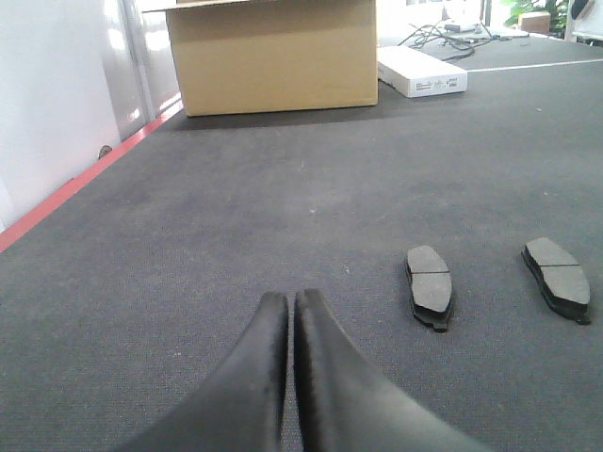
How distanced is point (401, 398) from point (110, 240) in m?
0.55

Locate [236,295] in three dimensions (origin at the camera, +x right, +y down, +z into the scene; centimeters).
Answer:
(-5.0, 8.3, 43.8)

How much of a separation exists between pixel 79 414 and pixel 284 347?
0.972ft

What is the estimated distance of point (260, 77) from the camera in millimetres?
1072

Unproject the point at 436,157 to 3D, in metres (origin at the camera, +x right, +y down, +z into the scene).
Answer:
(0.227, -0.076, 0.721)

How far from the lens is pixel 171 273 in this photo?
0.48 meters

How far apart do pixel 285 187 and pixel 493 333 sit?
371 millimetres

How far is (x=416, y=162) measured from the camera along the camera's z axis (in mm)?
712

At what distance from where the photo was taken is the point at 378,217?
55.2 centimetres

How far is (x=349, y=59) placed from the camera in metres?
1.03

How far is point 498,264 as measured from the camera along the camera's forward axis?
443mm

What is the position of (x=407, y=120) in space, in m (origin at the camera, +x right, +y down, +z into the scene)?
(0.235, -0.174, 0.933)

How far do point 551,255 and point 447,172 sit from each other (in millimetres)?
252

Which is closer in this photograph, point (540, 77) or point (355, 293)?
point (355, 293)

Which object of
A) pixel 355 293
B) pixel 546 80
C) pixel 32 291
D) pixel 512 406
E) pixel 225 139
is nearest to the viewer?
pixel 512 406

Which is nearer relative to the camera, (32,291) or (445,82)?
(32,291)

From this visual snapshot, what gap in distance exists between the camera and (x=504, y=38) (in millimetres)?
1882

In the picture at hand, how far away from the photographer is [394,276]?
1.440 ft

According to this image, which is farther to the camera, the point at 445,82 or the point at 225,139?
the point at 445,82

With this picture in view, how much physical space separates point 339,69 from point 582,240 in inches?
27.43

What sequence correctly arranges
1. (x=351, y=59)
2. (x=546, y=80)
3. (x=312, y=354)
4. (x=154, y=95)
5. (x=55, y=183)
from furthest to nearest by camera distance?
(x=154, y=95), (x=546, y=80), (x=351, y=59), (x=55, y=183), (x=312, y=354)

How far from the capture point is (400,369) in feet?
1.11

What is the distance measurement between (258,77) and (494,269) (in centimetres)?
77.7
